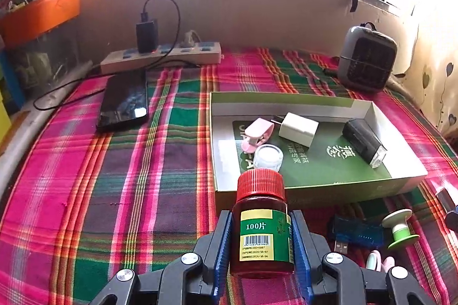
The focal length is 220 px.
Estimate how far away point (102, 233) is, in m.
0.144
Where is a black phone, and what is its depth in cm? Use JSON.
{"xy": [124, 101], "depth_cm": 25.9}
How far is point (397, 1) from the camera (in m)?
0.425
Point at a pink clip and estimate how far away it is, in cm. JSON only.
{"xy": [259, 131], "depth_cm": 22.0}
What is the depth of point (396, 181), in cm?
19.1
